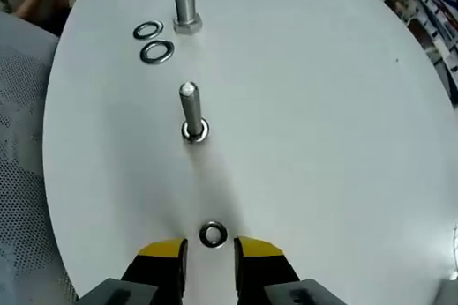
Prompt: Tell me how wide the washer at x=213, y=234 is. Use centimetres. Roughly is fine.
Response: 2 centimetres.

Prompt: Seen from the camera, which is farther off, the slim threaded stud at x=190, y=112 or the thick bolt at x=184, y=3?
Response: The thick bolt.

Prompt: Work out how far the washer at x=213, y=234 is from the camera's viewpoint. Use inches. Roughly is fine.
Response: 5 inches.

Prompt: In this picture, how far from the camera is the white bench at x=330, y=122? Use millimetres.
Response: 147 millimetres.

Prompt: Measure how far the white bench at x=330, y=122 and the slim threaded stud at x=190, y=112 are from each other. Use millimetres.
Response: 137 millimetres.

